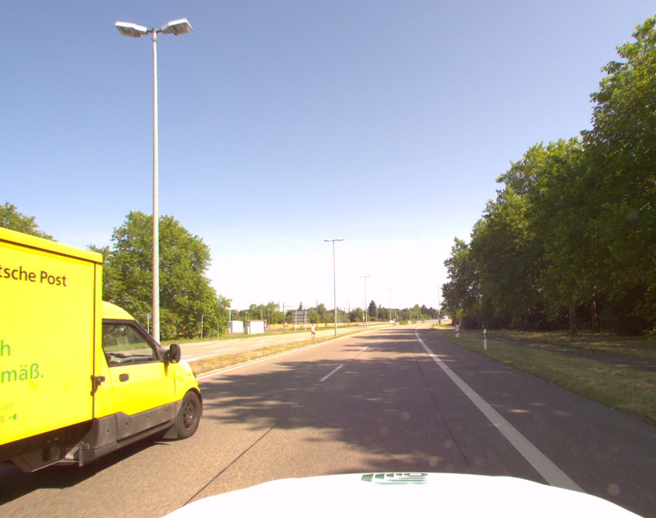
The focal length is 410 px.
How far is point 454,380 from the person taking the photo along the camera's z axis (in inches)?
383

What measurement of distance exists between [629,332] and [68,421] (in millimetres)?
37893

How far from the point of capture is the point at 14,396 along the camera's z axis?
124 inches

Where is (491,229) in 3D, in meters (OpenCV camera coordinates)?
(13.15, -2.38, 31.64)

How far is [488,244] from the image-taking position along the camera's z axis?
32913 mm

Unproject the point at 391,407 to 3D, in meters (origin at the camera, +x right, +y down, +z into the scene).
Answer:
(1.15, 2.58, 6.86)

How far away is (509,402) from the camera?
22.5 feet

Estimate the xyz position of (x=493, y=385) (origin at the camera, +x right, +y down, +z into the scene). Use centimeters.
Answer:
(384, 285, 872)

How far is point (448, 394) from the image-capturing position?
7.93 meters

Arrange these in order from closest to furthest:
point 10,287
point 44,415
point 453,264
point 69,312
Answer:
point 10,287 → point 44,415 → point 69,312 → point 453,264

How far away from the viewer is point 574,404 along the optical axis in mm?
6446

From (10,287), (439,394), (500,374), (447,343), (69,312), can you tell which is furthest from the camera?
(447,343)

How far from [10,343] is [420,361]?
43.8ft

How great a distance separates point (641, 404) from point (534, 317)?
150 ft

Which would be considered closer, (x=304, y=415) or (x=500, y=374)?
(x=304, y=415)

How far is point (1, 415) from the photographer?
3024 mm

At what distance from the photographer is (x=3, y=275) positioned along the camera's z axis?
328 cm

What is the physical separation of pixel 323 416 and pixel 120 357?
3.27 metres

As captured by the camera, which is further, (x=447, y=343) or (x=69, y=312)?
(x=447, y=343)

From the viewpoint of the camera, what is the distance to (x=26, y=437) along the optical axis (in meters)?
3.33

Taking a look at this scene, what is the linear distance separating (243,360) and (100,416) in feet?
42.0

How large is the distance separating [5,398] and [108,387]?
46.0 inches

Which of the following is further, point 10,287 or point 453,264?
point 453,264
